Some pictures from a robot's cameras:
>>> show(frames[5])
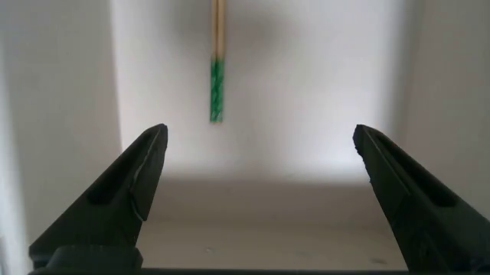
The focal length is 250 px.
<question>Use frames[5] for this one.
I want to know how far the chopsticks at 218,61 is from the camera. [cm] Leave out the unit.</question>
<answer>28.4</answer>
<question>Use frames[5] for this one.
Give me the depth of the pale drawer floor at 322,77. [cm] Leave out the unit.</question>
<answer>28.4</answer>
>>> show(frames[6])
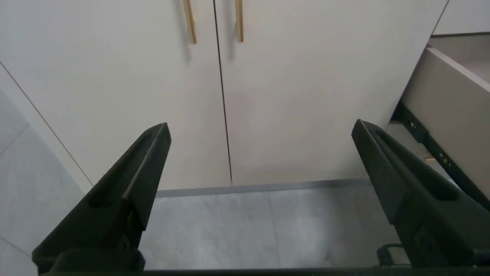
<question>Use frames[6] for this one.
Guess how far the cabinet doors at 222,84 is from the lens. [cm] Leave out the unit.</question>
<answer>49.7</answer>
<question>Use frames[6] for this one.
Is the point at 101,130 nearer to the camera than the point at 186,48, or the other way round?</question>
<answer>point at 186,48</answer>
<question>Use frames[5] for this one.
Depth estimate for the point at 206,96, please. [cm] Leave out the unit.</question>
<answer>30.0</answer>
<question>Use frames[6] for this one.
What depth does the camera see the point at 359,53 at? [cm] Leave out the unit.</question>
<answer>47.2</answer>
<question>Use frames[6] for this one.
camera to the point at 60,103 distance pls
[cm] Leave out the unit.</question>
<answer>49.5</answer>
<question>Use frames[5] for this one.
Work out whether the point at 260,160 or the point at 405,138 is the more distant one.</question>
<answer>point at 260,160</answer>
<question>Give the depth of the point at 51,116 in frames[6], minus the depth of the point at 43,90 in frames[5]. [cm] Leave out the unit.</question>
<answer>32.3</answer>
